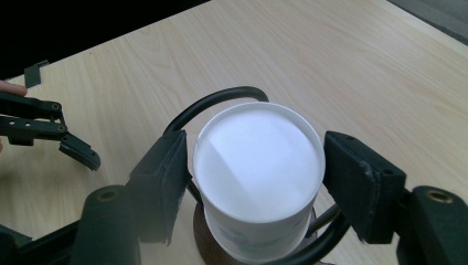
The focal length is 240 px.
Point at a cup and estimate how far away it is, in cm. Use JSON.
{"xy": [258, 156], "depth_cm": 8.5}
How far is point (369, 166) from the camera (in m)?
0.072
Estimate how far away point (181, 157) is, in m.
0.089
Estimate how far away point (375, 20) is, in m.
0.347
